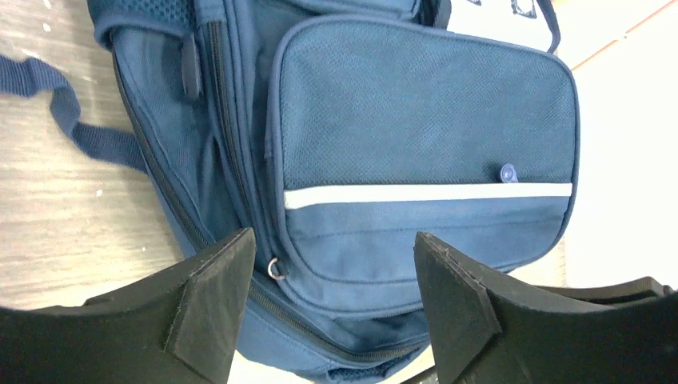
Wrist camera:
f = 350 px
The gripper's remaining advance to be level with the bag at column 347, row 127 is 0.066 m.
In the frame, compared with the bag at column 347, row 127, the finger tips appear lower.
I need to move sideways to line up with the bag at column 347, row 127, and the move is 0.008 m right.
